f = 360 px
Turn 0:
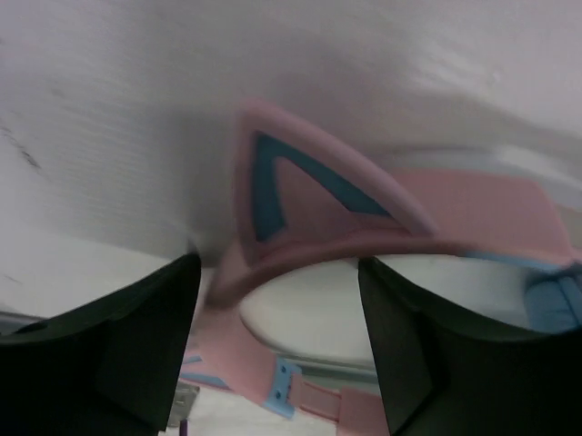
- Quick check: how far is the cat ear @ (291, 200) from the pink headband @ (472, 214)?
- 5.0 centimetres
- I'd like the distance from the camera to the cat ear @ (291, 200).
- 10.0 centimetres
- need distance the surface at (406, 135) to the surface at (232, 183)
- 5.7 centimetres
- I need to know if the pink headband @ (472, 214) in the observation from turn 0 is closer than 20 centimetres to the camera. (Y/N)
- Y
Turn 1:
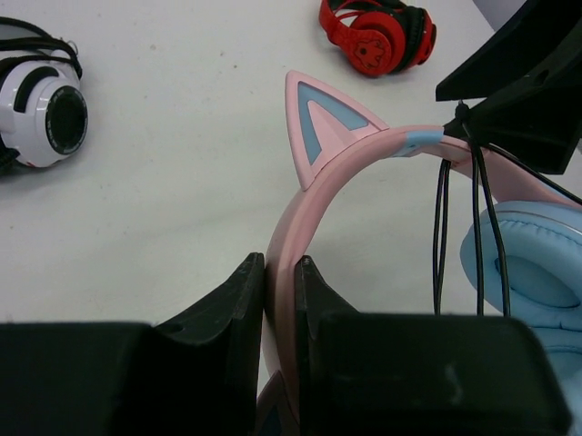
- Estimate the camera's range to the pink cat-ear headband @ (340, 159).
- 14.0 centimetres
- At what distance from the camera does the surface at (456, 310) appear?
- 41.9 centimetres
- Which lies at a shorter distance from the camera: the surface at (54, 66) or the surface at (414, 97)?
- the surface at (54, 66)
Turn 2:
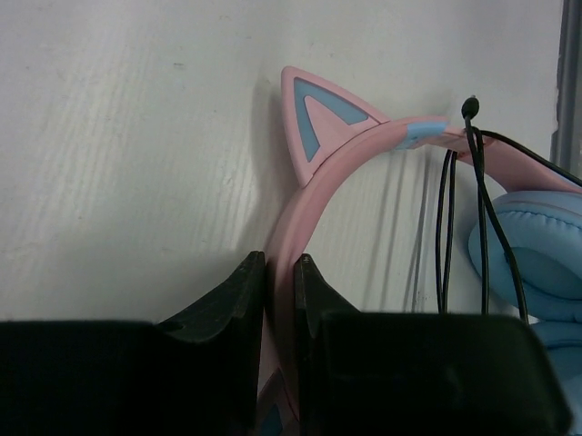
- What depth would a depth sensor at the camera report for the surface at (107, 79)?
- 13.2 centimetres
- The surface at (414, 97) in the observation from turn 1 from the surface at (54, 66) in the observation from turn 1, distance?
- 46.4 centimetres
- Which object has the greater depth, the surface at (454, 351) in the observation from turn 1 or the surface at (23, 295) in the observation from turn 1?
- the surface at (23, 295) in the observation from turn 1
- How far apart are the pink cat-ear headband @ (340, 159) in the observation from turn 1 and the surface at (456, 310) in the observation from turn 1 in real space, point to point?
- 35.3 centimetres
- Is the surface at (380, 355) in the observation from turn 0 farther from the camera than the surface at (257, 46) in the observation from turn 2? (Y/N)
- N
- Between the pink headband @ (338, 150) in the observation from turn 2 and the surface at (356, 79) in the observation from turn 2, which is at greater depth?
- the surface at (356, 79) in the observation from turn 2
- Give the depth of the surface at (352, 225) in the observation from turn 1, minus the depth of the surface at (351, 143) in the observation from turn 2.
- 28.6 centimetres
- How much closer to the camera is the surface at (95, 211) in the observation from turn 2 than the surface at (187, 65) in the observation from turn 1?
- 33.2 centimetres
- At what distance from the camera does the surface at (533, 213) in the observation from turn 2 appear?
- 17.2 centimetres
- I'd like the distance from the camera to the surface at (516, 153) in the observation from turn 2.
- 17.3 centimetres
